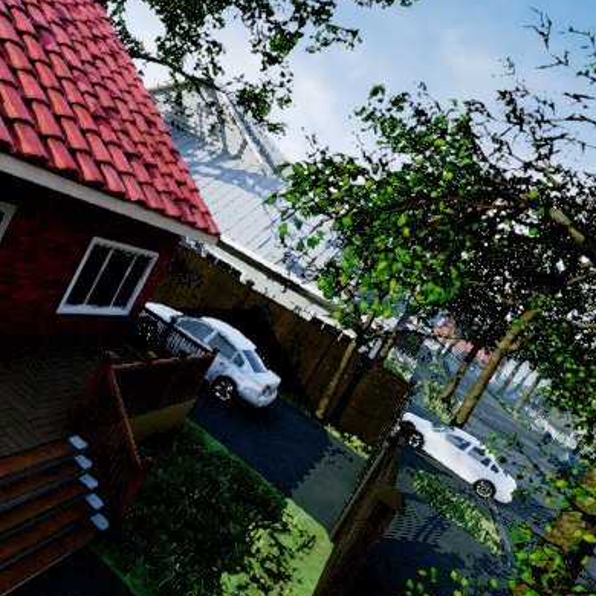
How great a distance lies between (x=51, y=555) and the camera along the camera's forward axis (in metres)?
5.04

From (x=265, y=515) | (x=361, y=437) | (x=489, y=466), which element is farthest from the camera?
(x=489, y=466)

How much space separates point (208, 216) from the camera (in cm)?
965

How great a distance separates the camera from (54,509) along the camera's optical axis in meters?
5.35

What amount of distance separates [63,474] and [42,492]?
32 centimetres

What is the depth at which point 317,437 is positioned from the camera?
13.8m

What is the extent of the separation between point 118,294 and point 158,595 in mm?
5157

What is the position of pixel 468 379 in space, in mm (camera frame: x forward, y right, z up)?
(75899, 24582, -11919)

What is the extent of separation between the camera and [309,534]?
8.98 m

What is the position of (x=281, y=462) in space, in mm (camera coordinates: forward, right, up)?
(10983, -421, -3630)

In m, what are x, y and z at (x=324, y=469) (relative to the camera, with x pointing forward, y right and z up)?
(12.08, 0.57, -4.13)

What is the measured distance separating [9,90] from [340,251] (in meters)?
15.0

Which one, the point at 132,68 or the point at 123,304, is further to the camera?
the point at 132,68

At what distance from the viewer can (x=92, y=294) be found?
8.23 meters

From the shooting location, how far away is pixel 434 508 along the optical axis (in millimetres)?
14169

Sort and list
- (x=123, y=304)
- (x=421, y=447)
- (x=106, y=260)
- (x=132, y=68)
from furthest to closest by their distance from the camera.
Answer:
(x=421, y=447) > (x=132, y=68) > (x=123, y=304) > (x=106, y=260)

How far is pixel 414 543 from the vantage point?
11237 millimetres

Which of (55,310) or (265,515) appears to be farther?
(265,515)

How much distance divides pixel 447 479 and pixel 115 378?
14.8m

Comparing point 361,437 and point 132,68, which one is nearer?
point 132,68

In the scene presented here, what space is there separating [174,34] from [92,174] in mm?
13978

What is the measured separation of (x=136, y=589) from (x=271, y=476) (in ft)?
15.5

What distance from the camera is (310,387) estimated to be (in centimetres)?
1623
